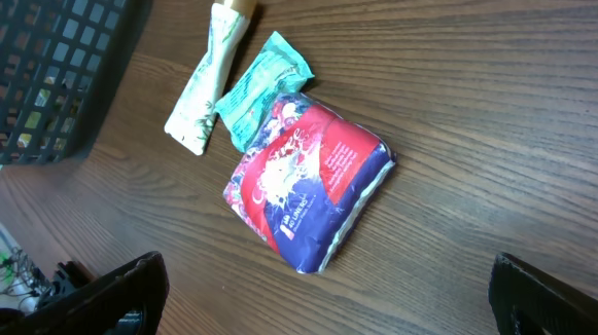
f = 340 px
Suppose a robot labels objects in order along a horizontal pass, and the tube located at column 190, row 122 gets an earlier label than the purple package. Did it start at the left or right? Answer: Left
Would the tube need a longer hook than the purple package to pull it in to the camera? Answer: Yes
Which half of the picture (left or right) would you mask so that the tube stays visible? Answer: Right
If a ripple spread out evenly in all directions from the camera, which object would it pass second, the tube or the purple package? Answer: The tube
